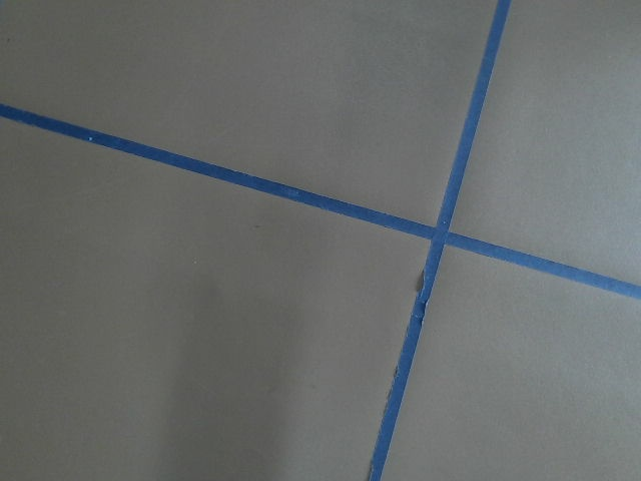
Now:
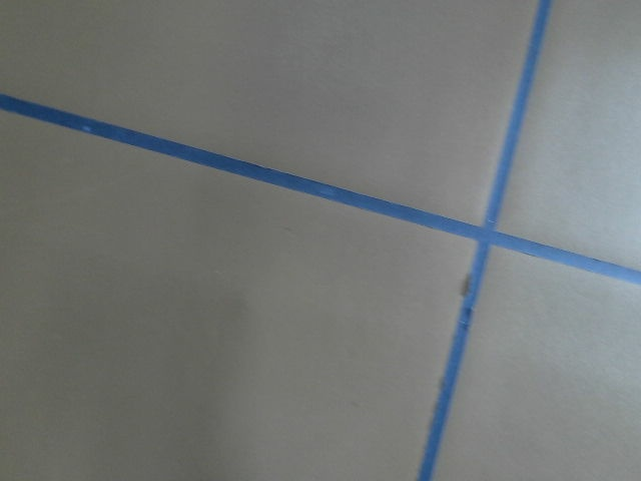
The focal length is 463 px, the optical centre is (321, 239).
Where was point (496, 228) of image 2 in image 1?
[450, 229]
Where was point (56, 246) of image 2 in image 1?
[61, 237]
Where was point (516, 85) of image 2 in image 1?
[471, 97]
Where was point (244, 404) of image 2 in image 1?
[213, 380]
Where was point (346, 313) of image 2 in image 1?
[306, 302]
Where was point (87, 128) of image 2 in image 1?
[90, 138]
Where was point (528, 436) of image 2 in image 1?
[479, 427]
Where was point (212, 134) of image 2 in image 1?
[194, 143]
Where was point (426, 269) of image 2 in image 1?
[382, 265]
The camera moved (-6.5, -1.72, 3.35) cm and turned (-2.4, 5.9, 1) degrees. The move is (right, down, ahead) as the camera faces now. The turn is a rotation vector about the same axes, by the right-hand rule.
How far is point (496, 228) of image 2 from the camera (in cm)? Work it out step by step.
Same point in image 1: (450, 229)
Lens distortion: small
Corrected for the turn = (450, 229) rotated by (2.4, -5.9, -1) degrees = (400, 208)
Parallax in x = 400 - 496 = -96 px
Pixels from centre = 400 - 321 = 79 px
Depth = (focal length * move right - pixels from centre * move ahead) / parallax = (463 * (-6.5) - 79 * 3.35) / (-96) = (-3009.5 - 264.65) / (-96) = -3274.15 / (-96) = 34.1 cm
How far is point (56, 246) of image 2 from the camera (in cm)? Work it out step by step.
Same point in image 1: (61, 237)
Lens distortion: small
Corrected for the turn = (61, 237) rotated by (2.4, -5.9, -1) degrees = (-6, 222)
Parallax in x = -6 - 56 = -62 px
Pixels from centre = -6 - 321 = -327 px
Depth = (focal length * move right - pixels from centre * move ahead) / parallax = (463 * (-6.5) - (-327) * 3.35) / (-62) = (-3009.5 - (-1095.45)) / (-62) = -1914.05 / (-62) = 30.9 cm
